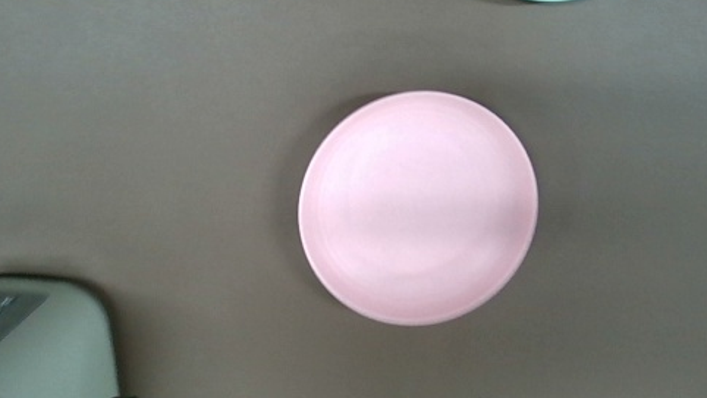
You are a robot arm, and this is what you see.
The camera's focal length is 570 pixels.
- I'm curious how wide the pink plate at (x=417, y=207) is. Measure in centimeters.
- 20 centimeters
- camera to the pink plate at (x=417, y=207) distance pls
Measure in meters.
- 0.49 meters
